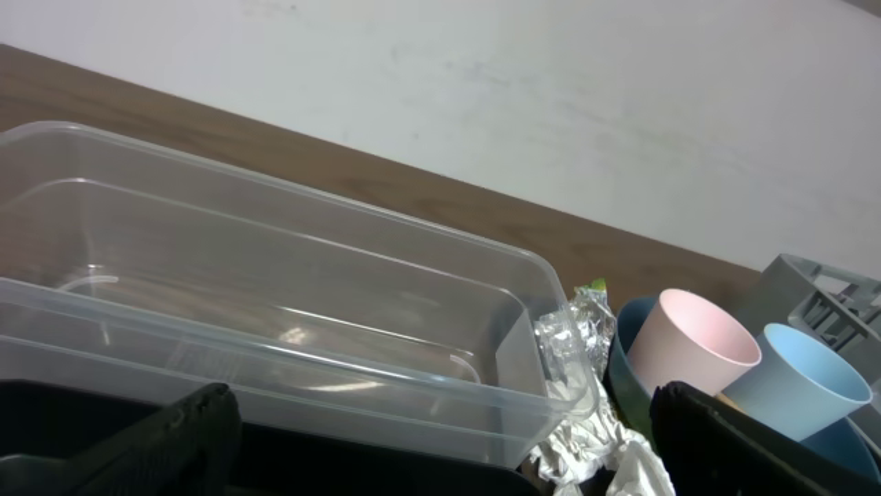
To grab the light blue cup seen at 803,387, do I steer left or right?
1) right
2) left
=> 1)
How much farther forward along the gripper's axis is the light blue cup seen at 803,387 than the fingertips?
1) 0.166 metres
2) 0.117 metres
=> 1)
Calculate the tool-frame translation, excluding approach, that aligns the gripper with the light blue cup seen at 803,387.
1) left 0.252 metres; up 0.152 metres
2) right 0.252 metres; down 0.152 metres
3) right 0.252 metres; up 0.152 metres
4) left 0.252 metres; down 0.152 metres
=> 2)
